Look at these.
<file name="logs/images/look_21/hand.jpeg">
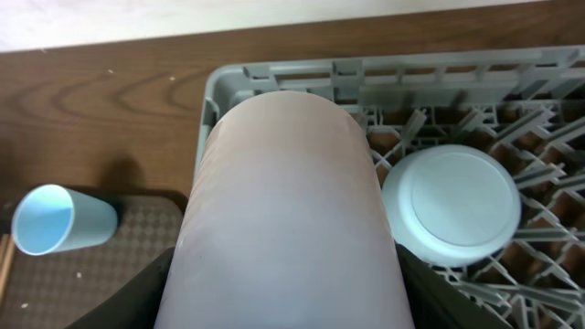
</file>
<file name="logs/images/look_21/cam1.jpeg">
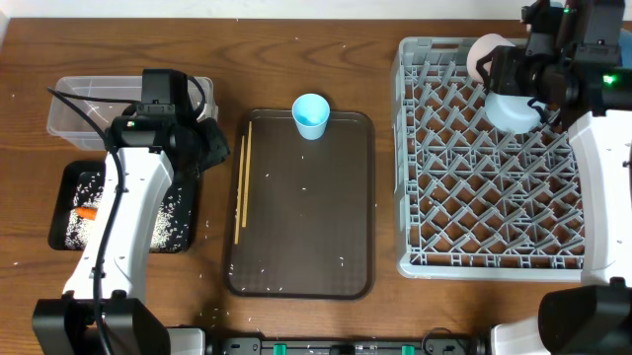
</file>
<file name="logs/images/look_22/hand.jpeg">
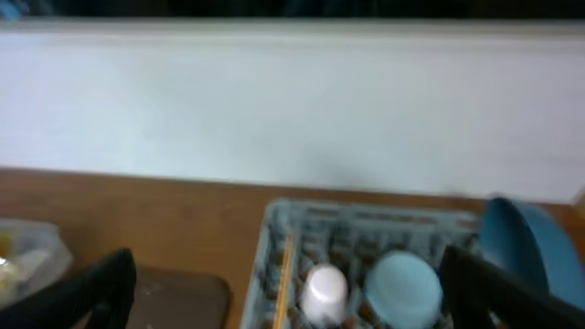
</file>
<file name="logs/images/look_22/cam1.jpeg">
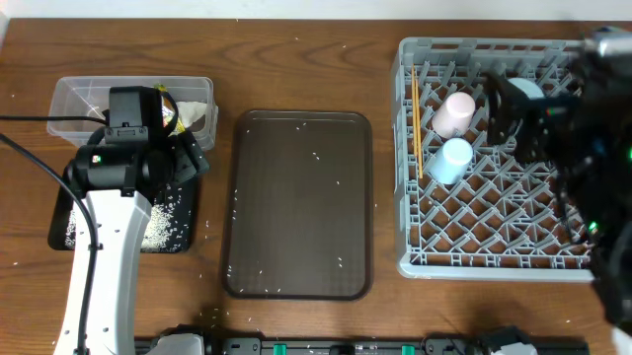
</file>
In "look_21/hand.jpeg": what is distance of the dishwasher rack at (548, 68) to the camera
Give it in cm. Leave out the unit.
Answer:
28.4
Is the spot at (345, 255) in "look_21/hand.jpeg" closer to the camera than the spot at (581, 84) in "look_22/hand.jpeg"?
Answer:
yep
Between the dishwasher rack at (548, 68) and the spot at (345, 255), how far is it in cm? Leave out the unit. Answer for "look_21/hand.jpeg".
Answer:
33.9
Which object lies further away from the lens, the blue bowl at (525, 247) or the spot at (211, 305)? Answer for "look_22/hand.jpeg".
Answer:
spot at (211, 305)
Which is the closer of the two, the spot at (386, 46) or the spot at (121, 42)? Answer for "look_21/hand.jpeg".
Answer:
spot at (386, 46)
